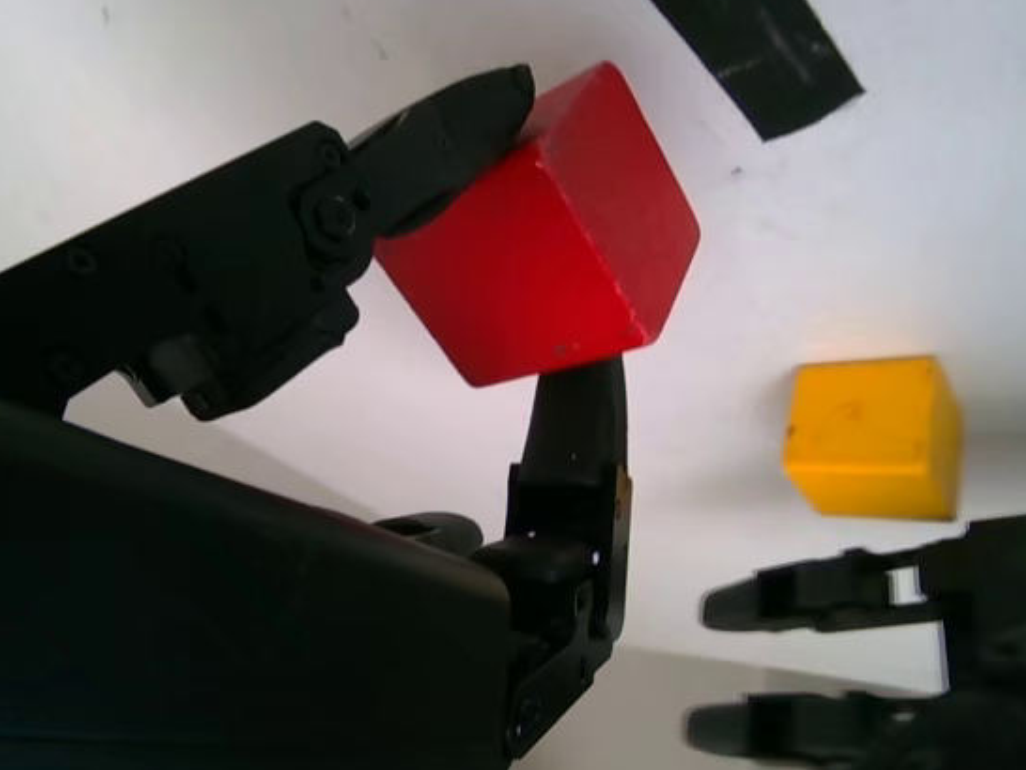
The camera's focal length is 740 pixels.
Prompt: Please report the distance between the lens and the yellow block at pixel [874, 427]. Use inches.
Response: 10.4 in.

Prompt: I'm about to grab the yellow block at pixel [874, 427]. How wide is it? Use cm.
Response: 6.5 cm.

